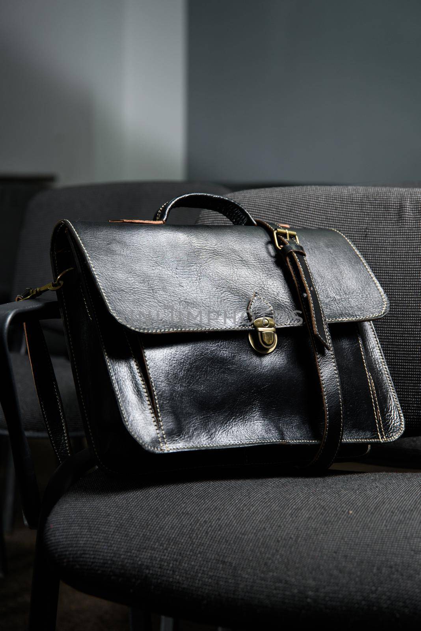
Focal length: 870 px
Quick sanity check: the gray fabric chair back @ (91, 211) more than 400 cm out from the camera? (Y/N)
N
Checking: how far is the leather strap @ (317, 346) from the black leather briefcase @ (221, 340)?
approximately 11.1 cm
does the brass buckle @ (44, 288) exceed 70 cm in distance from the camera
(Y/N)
Y
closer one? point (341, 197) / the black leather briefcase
the black leather briefcase
